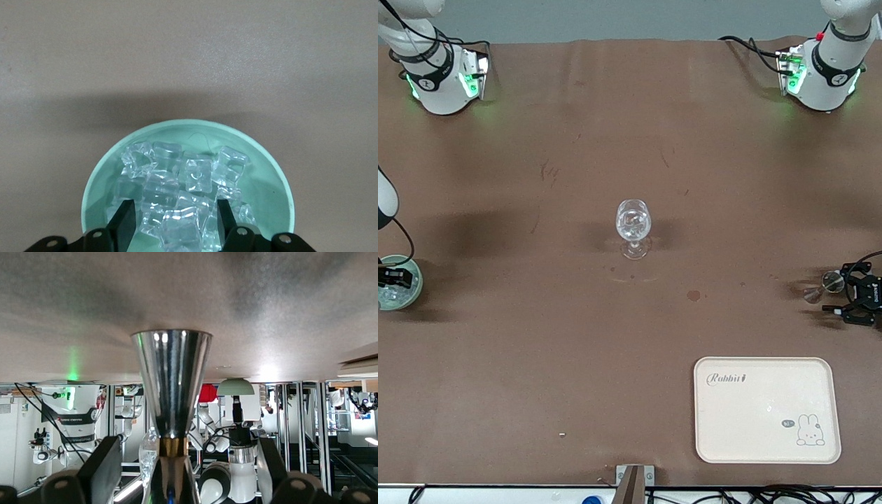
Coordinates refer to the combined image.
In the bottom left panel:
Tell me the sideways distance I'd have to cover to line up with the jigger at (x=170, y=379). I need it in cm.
0.7 cm left
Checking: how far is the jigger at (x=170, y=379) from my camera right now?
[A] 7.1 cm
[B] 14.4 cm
[B]
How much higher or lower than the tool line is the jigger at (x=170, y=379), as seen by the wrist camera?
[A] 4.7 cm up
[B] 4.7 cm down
[A]
